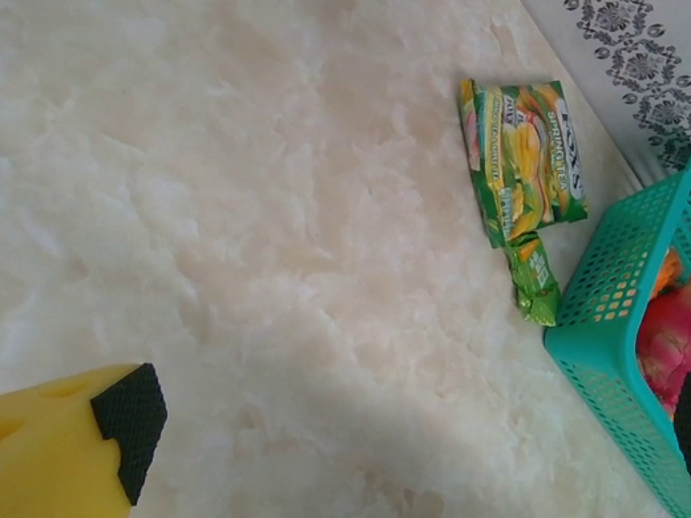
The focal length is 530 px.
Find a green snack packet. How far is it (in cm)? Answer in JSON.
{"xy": [537, 288], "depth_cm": 43.9}
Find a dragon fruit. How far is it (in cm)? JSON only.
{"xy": [685, 338], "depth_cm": 46.0}
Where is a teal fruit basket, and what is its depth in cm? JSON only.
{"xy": [607, 306], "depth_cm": 41.8}
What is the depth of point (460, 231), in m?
0.420
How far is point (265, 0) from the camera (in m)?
0.340
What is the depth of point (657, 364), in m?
0.459
